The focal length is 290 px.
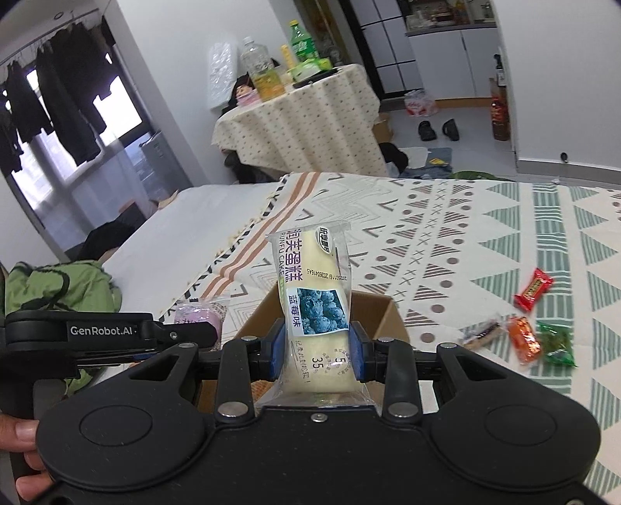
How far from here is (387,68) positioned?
2.688 m

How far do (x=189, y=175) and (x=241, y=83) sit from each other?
0.681 meters

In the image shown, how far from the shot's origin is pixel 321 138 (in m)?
0.861

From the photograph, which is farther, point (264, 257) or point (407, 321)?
point (264, 257)

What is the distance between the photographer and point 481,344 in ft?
0.919

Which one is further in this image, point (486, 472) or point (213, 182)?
point (213, 182)

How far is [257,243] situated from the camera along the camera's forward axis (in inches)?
26.05

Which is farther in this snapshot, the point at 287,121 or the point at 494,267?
the point at 287,121

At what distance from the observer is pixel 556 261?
1.043 ft

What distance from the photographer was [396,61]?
256.4cm

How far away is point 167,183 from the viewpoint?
2.193m

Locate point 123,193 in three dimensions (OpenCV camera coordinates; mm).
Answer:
(-1875, -594, 2276)

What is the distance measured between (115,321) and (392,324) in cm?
22.8

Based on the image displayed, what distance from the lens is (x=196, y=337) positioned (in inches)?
5.70

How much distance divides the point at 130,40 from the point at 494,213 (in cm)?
188.5

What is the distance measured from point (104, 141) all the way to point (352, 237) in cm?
274.3

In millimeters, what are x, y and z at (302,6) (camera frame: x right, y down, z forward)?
(-187, -2785, 2345)

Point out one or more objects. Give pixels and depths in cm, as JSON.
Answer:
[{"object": "cloth-covered table", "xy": [310, 112], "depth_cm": 79.5}, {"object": "long blueberry cake packet", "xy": [313, 295], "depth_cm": 12.7}, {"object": "purple snack", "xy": [200, 312], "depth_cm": 20.5}]
